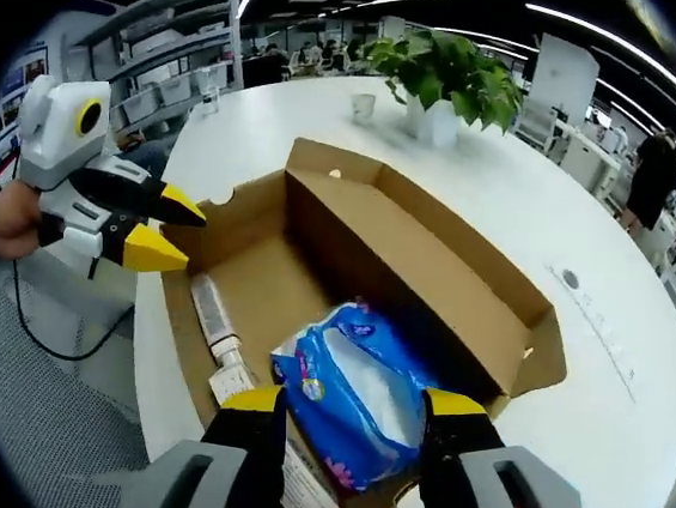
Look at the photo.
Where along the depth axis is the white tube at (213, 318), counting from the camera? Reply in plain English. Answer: From where the picture was taken, the white tube at (213, 318) is about 20.9 centimeters away.
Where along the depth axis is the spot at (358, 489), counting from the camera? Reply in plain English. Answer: From where the picture was taken, the spot at (358, 489) is about 11.6 centimeters away.
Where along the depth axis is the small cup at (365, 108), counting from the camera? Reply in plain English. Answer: From where the picture was taken, the small cup at (365, 108) is about 59.7 centimeters away.
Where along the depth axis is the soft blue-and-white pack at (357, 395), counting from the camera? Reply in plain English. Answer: From where the picture was taken, the soft blue-and-white pack at (357, 395) is about 14.4 centimeters away.
